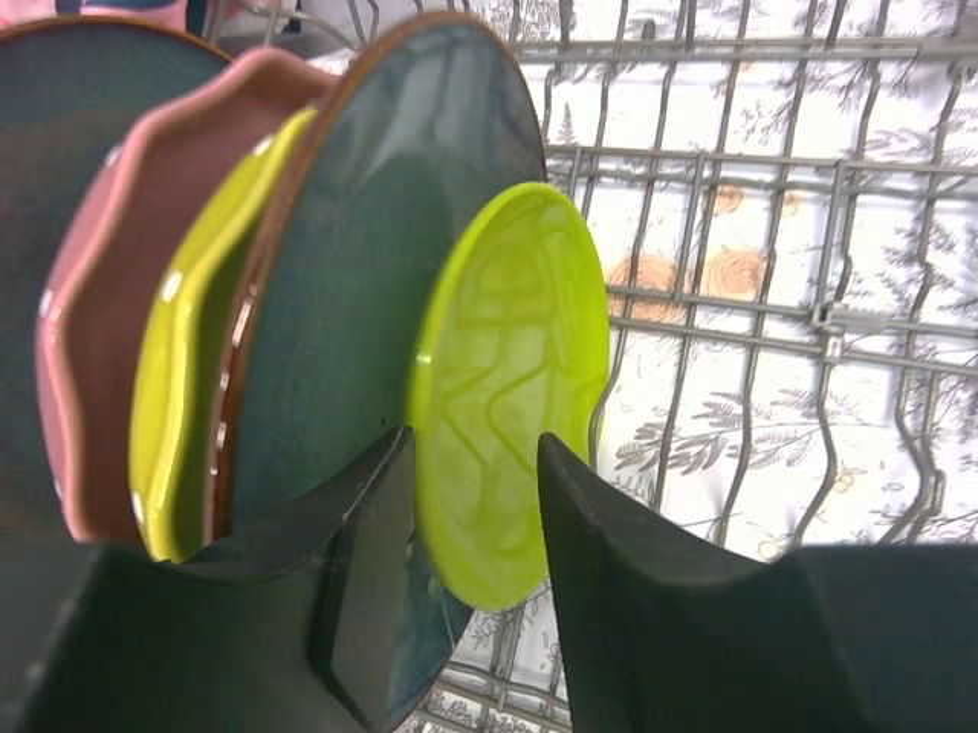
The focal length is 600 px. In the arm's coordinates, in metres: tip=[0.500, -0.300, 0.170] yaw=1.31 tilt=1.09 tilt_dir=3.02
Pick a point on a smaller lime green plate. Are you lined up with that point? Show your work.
Smaller lime green plate: pixel (511, 365)
Going straight down, the gripper lands at: (515, 456)
Offset right in the picture ≈ 0.000 m
Offset up in the picture ≈ 0.030 m
Picture right, in the arm's axes = (cos(yaw), sin(yaw)) = (cos(1.31), sin(1.31)) = (0.258, 0.966)
Picture up, in the arm's axes = (-sin(yaw), cos(yaw)) = (-0.966, 0.258)
Move = offset right × picture right + offset up × picture up = 0.000 × (0.258, 0.966) + 0.030 × (-0.966, 0.258) = (-0.029, 0.008) m
New position = tip + move = (0.500, -0.300) + (-0.029, 0.008) = (0.471, -0.292) m
Length of the move = √((-0.029)² + 0.008²) = 0.030 m
Lined up (within 0.02 m)? 0.030 ≥ 0.02, so no
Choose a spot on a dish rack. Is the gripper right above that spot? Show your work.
Dish rack: pixel (660, 38)
Going straight down, the gripper lands at: (515, 456)
Offset right in the picture ≈ 0.062 m
Offset up in the picture ≈ 0.210 m
Picture right, in the arm's axes = (cos(yaw), sin(yaw)) = (cos(1.31), sin(1.31)) = (0.258, 0.966)
Picture up, in the arm's axes = (-sin(yaw), cos(yaw)) = (-0.966, 0.258)
Move = offset right × picture right + offset up × picture up = 0.062 × (0.258, 0.966) + 0.210 × (-0.966, 0.258) = (-0.187, 0.114) m
New position = tip + move = (0.500, -0.300) + (-0.187, 0.114) = (0.313, -0.186) m
Length of the move = √((-0.187)² + 0.114²) = 0.219 m
Lined up (within 0.02 m)? 0.219 ≥ 0.02, so no
